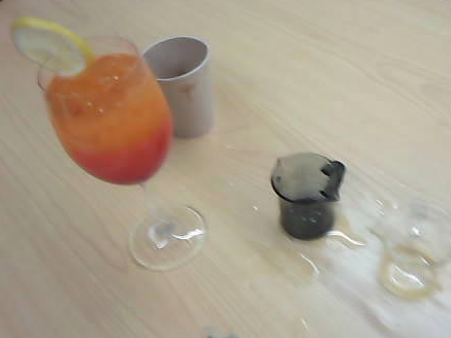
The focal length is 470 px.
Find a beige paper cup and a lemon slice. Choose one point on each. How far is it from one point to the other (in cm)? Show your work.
Beige paper cup: pixel (179, 59), depth ≈ 52.4 cm
Lemon slice: pixel (43, 40), depth ≈ 29.8 cm
Offset across the image ≈ 5.9 cm
Depth offset = 52.4 - 29.8 = 22.6 cm
Straight-line distance = √(offset across the image² + depth offset²) = √(5.9² + 22.6²) = 23.4 cm
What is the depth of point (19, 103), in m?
0.614
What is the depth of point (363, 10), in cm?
68.0
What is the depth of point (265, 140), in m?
0.524
